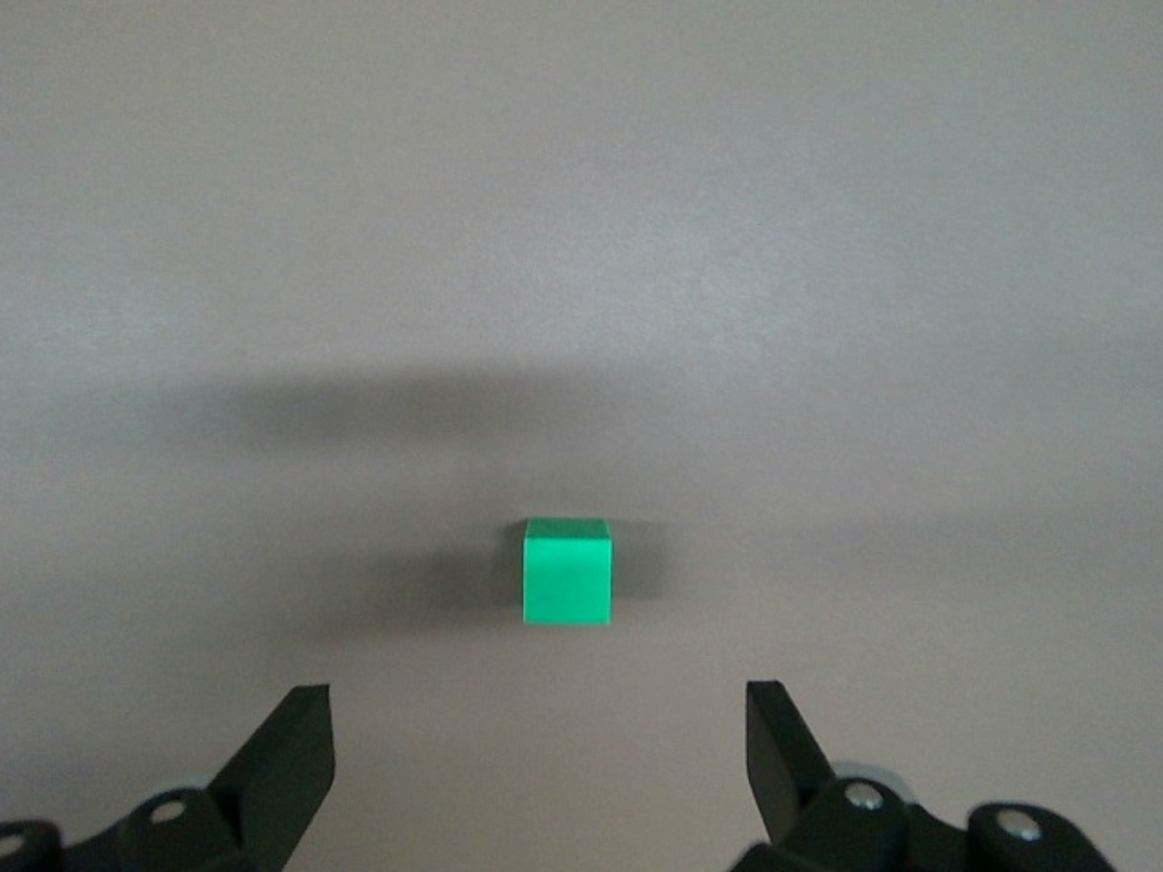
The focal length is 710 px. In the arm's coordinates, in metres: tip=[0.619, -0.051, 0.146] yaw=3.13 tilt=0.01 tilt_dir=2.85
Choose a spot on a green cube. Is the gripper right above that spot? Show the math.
Green cube: pixel (567, 549)
Spot straight below the gripper: (554, 551)
Error right in the picture ≈ 0.006 m
Error up in the picture ≈ 0.000 m
Picture right, in the arm's axes = (cos(yaw), sin(yaw)) = (cos(3.13), sin(3.13)) = (-1.000, 0.012)
Picture up, in the arm's axes = (-sin(yaw), cos(yaw)) = (-0.012, -1.000)
Move = error right × picture right + error up × picture up = 0.006 × (-1.000, 0.012) + 0.000 × (-0.012, -1.000) = (-0.006, 0.000) m
Goal = tip + move = (0.619, -0.051) + (-0.006, 0.000) = (0.613, -0.051) m
Distance to move = √((-0.006)² + 0.000²) = 0.006 m
Lined up (within 0.02 m)? 0.006 < 0.02, so yes
